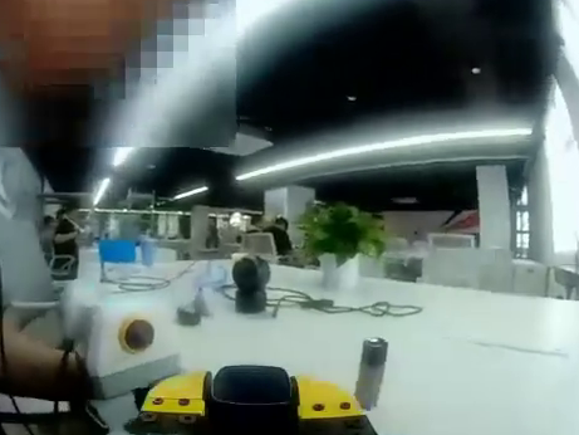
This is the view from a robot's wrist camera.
Question: Compute the depth of the spot at (274,143) in camera coordinates.
Answer: 4.28 m.

Question: quick q: the dark cap near (250,404) under 0.03 m from the cam? Write 1 for yes and 0 for no.
Answer: 0

Question: The tube near (369,372): less than 0.5 m from camera? Write 1 for yes and 0 for no.
Answer: 1

Question: Along the viewing direction, how far away is the potted plant near (340,240)?
Answer: 0.89 m.

Question: For this image, determine the depth of the spot at (312,401).
Answer: 0.07 m.

